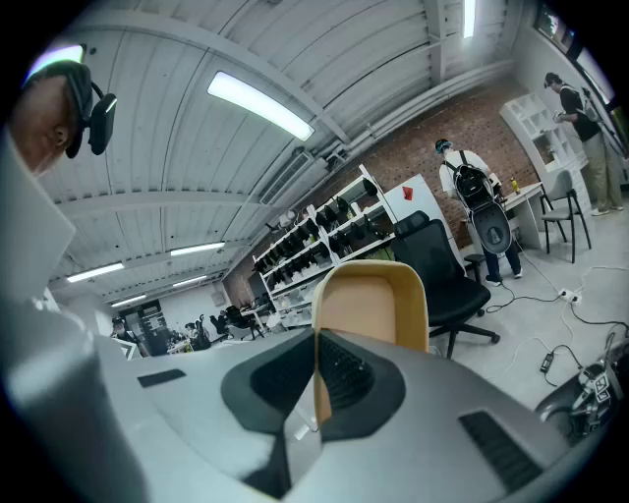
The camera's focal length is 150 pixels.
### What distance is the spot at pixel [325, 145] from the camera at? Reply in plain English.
About 2.28 meters from the camera.

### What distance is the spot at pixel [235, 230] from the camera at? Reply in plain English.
About 3.67 meters from the camera.

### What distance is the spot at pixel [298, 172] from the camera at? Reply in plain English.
About 2.27 meters from the camera.

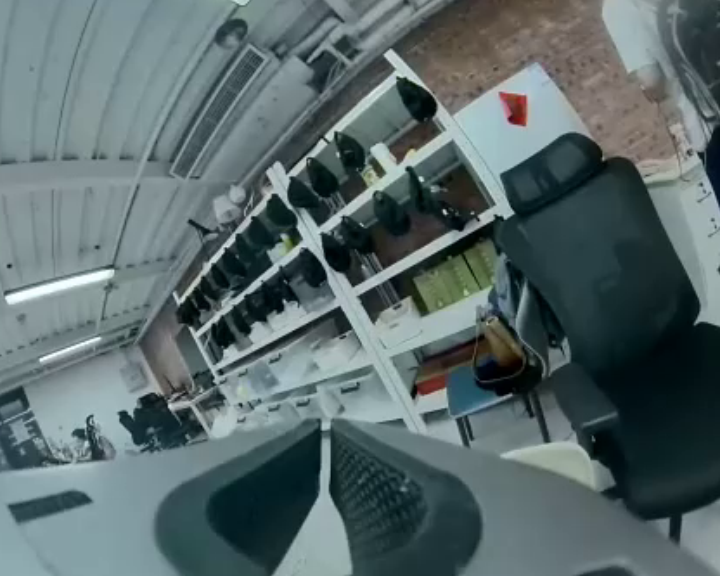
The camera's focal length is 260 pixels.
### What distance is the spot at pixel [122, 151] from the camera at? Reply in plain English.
About 1.45 meters from the camera.

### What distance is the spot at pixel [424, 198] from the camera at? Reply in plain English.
About 1.22 meters from the camera.

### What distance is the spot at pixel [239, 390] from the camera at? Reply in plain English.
About 2.34 meters from the camera.

